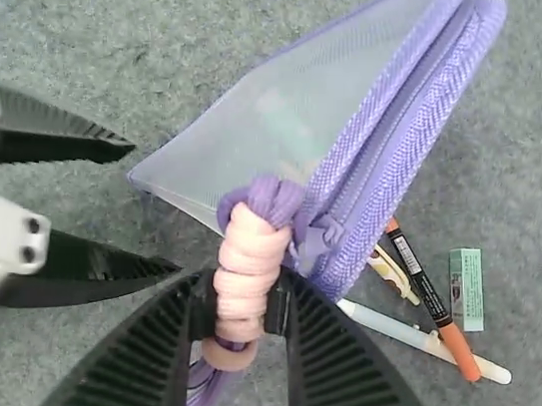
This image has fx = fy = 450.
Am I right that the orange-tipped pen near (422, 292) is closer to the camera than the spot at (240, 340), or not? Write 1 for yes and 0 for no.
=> 0
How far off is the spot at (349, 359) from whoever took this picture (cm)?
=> I'd say 9.4 centimeters.
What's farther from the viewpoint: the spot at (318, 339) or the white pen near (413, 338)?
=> Farther: the white pen near (413, 338)
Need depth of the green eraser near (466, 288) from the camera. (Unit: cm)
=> Around 32.5 centimeters.
